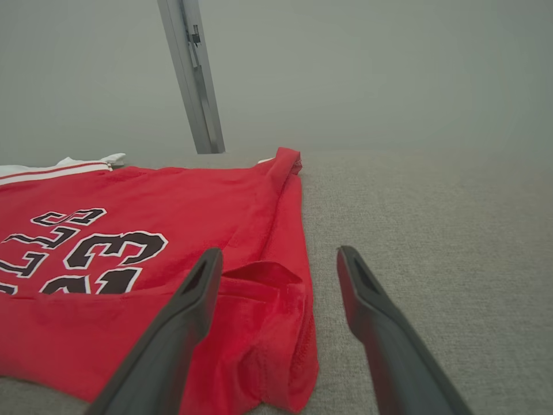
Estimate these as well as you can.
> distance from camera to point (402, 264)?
Around 20.2 cm.
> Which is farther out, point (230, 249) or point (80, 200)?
Point (80, 200) is deeper.
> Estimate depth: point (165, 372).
Maybe 6.0 cm.
